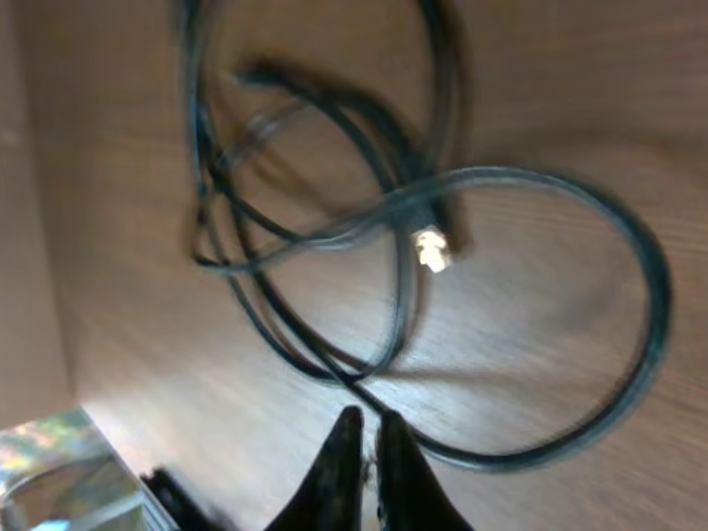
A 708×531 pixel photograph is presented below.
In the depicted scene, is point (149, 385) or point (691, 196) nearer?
point (691, 196)

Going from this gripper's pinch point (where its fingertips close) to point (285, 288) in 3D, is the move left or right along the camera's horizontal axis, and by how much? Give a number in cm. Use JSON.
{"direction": "left", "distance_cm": 4.1}

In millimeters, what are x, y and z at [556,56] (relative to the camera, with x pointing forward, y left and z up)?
(136, -59, 61)

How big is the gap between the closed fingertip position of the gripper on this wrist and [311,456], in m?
0.20

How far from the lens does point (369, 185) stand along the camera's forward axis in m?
0.20

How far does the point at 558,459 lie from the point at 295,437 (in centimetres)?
16.5

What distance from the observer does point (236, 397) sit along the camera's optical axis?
32.9 centimetres

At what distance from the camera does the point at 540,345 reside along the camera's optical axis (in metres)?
0.16

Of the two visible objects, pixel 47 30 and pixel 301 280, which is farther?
pixel 47 30

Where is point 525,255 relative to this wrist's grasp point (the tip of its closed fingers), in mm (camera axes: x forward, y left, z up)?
(60, -52, 38)

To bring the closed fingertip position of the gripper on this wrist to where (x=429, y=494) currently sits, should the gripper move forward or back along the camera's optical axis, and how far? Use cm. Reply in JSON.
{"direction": "back", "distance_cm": 3.3}

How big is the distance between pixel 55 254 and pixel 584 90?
0.71m

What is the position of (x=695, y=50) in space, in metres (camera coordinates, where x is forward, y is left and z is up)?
(0.112, -0.084, 0.053)

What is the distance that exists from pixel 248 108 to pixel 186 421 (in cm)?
27.5

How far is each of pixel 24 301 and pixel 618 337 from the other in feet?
2.65

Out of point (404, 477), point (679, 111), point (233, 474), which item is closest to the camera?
point (404, 477)

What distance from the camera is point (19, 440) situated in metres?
2.46

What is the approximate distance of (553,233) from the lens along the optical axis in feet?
0.48

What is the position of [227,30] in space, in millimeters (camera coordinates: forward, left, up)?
(260, 68, 127)

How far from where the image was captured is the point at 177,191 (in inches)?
13.43

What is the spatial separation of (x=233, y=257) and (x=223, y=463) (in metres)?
0.17

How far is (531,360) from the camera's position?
0.524 feet

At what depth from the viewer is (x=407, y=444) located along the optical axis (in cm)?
7.7

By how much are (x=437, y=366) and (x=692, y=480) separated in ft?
0.29

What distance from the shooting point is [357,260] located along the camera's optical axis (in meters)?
0.22

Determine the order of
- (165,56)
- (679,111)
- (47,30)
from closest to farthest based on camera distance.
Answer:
(679,111) < (165,56) < (47,30)

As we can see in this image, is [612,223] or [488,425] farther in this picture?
[488,425]
